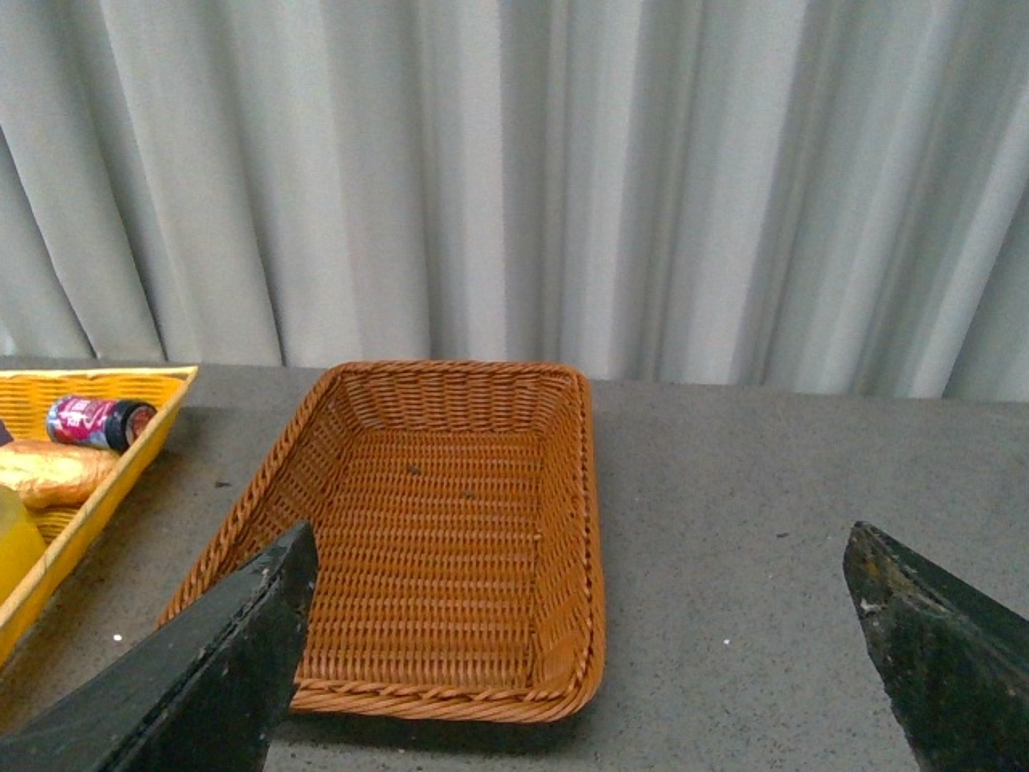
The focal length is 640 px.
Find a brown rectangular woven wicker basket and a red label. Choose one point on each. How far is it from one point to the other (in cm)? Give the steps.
Brown rectangular woven wicker basket: at (433, 531), depth ≈ 48.7 cm
Red label: at (98, 423), depth ≈ 55.8 cm
Offset in the image plane ≈ 31.4 cm
Depth offset = 55.8 - 48.7 = 7.1 cm
Distance = sqrt(offset in the image plane^2 + depth offset^2) = sqrt(31.4^2 + 7.1^2) = 32.2 cm
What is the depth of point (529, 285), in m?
0.697
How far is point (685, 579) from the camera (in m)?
0.464
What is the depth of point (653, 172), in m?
0.634
